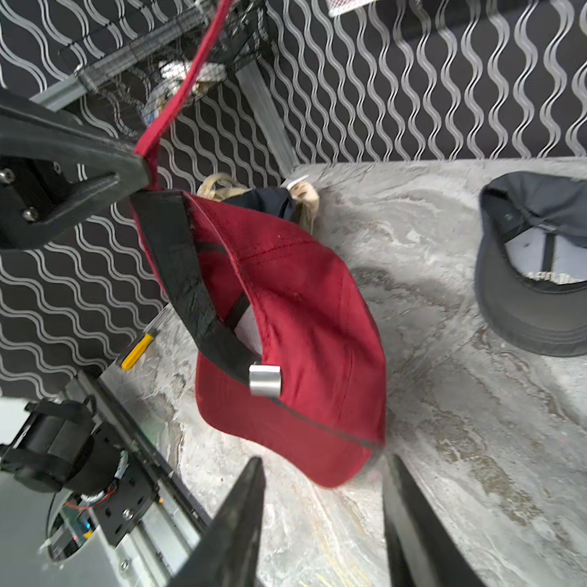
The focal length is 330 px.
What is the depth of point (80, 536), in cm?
43.5
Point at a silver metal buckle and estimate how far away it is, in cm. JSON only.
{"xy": [264, 380], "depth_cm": 23.7}
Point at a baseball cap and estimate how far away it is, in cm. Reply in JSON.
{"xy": [308, 305], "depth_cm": 25.8}
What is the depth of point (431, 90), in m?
0.635
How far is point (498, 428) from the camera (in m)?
0.339
